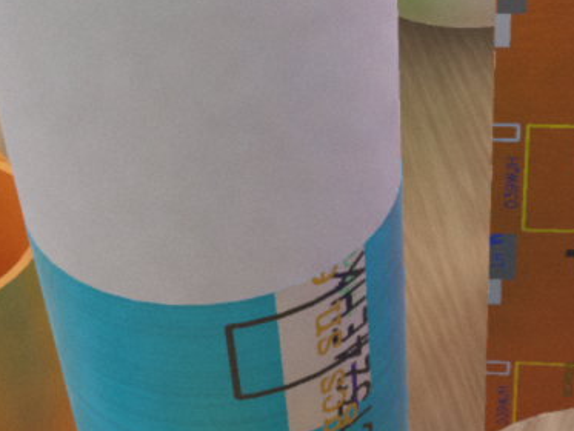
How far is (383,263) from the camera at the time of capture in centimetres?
32.0

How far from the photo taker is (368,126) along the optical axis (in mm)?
291

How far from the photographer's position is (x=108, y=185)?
0.28 meters

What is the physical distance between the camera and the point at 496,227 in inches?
15.76

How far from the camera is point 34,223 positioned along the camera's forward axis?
30.8 centimetres

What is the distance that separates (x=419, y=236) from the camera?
0.54 m

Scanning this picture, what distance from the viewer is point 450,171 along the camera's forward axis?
568mm
